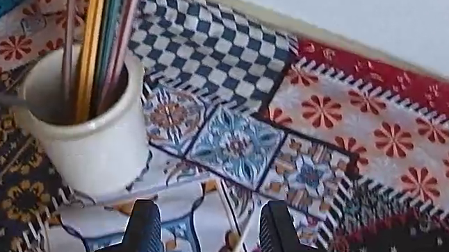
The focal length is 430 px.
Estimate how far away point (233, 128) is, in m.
0.380
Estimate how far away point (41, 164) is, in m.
0.361
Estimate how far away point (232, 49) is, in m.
0.443
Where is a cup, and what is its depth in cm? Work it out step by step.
Pixel: (99, 155)
Edge pixels: (20, 127), (143, 119)
Span in pixels = √((143 − 20)² + (127 − 119)²) = 123 px
Physical span ≈ 8.8 cm
Distance from the camera = focal length × physical span ÷ span in pixels = 430 × 8.8 ÷ 123 = 30.8 cm
